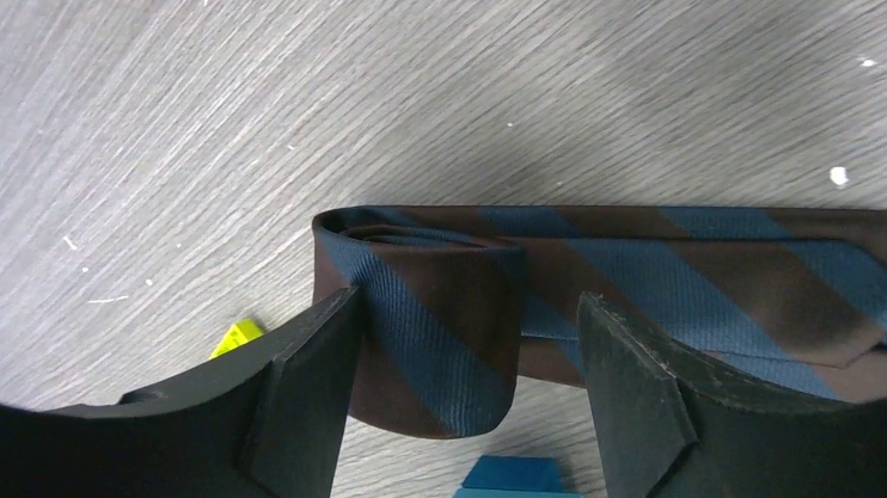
Q: Relative to the gripper, how far over to the left or right is the fabric located at column 820, row 295 (millimetres)? Just the number. Count right as positive.
A: 96
